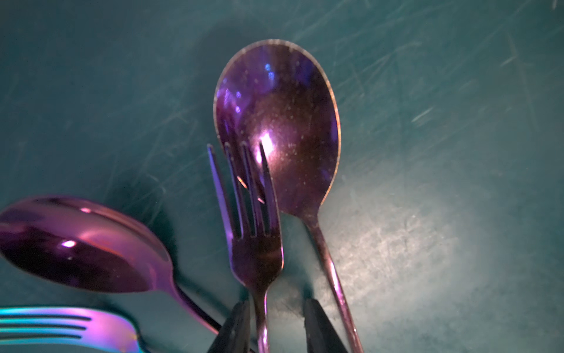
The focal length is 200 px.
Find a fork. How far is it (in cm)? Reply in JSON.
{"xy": [255, 249], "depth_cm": 8.4}
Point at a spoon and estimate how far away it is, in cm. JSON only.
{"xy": [67, 239], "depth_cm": 7.0}
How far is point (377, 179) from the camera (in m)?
0.081
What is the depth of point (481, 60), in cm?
7.1
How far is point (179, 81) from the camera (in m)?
0.071
